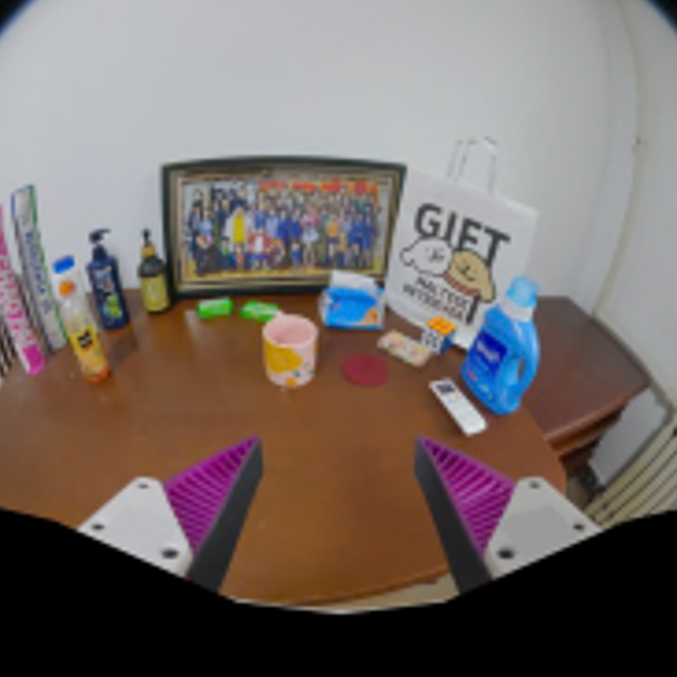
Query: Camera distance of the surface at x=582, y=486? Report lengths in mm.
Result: Looks like 1233mm.
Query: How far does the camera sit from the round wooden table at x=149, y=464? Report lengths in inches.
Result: About 15.8in.
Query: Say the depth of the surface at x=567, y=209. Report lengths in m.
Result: I'd estimate 0.993m.
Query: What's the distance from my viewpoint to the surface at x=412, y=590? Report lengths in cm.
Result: 96.4cm or so.
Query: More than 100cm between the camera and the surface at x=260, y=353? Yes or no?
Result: no
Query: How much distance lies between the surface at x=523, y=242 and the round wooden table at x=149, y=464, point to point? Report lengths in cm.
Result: The distance is about 75.2cm.
